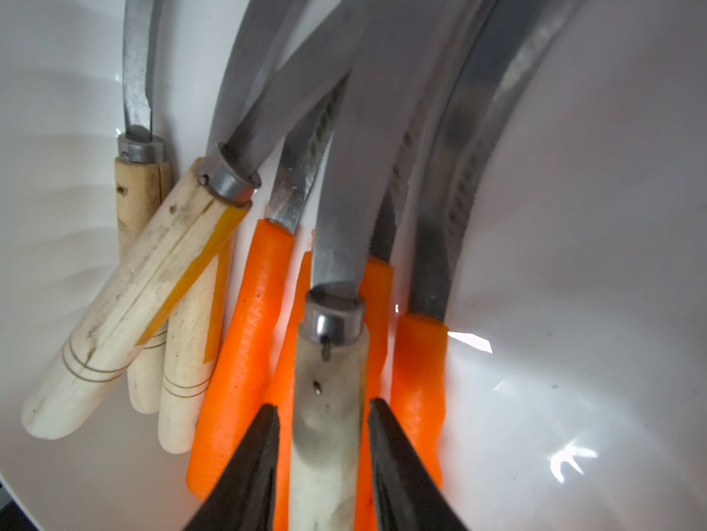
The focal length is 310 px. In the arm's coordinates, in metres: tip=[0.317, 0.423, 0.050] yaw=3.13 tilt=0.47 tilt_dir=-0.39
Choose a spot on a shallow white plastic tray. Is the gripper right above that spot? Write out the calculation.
Shallow white plastic tray: at (613, 422)
Where the gripper would land: (325, 421)
Error right in the image ≈ 0.077 m
Error up in the image ≈ 0.005 m
Image right, in the arm's axes = (cos(yaw), sin(yaw)) = (cos(3.13), sin(3.13)) = (-1.000, 0.012)
Image up, in the arm's axes = (-sin(yaw), cos(yaw)) = (-0.012, -1.000)
Move = error right * image right + error up * image up = 0.077 * (-1.000, 0.012) + 0.005 * (-0.012, -1.000) = (-0.077, -0.004) m
Goal = tip + move = (0.317, 0.423) + (-0.077, -0.004) = (0.240, 0.419) m
Distance to move = sqrt((-0.077)^2 + (-0.004)^2) = 0.077 m
Lined up (within 0.02 m)? 0.077 >= 0.02, so no
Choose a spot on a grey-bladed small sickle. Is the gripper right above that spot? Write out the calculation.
Grey-bladed small sickle: at (536, 6)
Where the gripper would land: (325, 421)
Error right in the image ≈ 0.041 m
Error up in the image ≈ 0.103 m
Image right, in the arm's axes = (cos(yaw), sin(yaw)) = (cos(3.13), sin(3.13)) = (-1.000, 0.012)
Image up, in the arm's axes = (-sin(yaw), cos(yaw)) = (-0.012, -1.000)
Move = error right * image right + error up * image up = 0.041 * (-1.000, 0.012) + 0.103 * (-0.012, -1.000) = (-0.042, -0.103) m
Goal = tip + move = (0.317, 0.423) + (-0.042, -0.103) = (0.275, 0.320) m
Distance to move = sqrt((-0.042)^2 + (-0.103)^2) = 0.111 m
Lined up (within 0.02 m)? 0.111 >= 0.02, so no
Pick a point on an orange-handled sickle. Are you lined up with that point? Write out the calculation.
Orange-handled sickle: at (240, 379)
Where the gripper would land: (325, 421)
Error right in the image ≈ -0.047 m
Error up in the image ≈ -0.013 m, ignoring height (the point only appears above the landing spot because of the viewpoint)
Image right, in the arm's axes = (cos(yaw), sin(yaw)) = (cos(3.13), sin(3.13)) = (-1.000, 0.012)
Image up, in the arm's axes = (-sin(yaw), cos(yaw)) = (-0.012, -1.000)
Move = error right * image right + error up * image up = -0.047 * (-1.000, 0.012) + (-0.013) * (-0.012, -1.000) = (0.047, 0.012) m
Goal = tip + move = (0.317, 0.423) + (0.047, 0.012) = (0.364, 0.435) m
Distance to move = sqrt(0.047^2 + 0.012^2) = 0.049 m
Lined up (within 0.02 m)? 0.049 >= 0.02, so no
